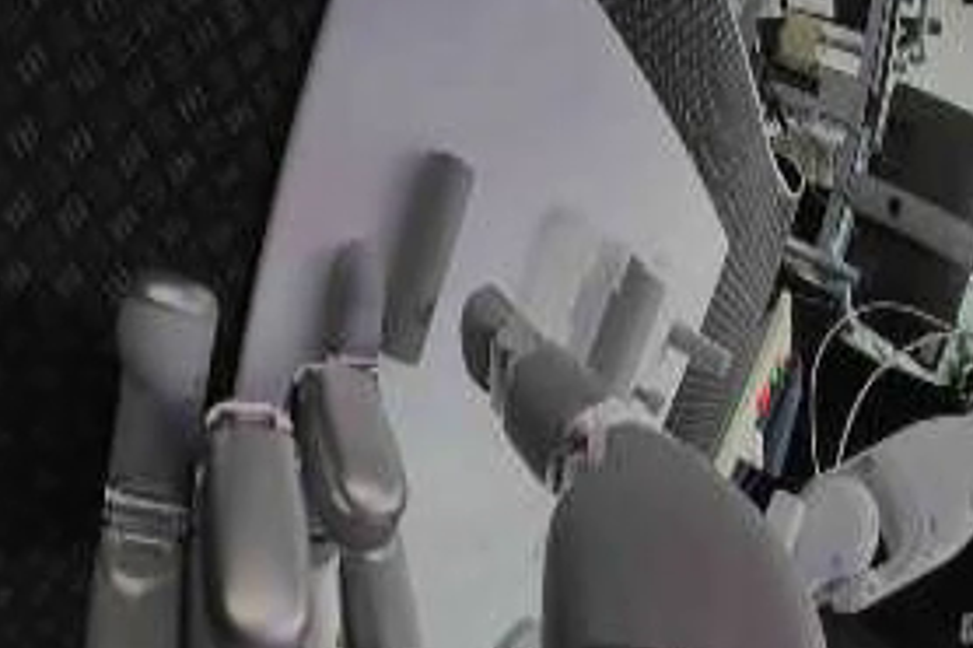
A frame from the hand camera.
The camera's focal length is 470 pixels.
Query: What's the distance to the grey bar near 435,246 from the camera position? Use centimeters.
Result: That's 12.8cm.
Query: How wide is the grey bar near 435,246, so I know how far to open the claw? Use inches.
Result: Approximately 0.7in.
